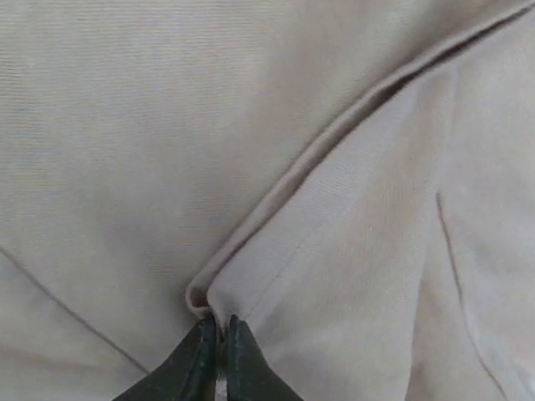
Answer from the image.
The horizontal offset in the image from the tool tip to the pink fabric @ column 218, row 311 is 0.1 cm to the left.
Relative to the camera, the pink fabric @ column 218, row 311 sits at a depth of 14.8 cm.
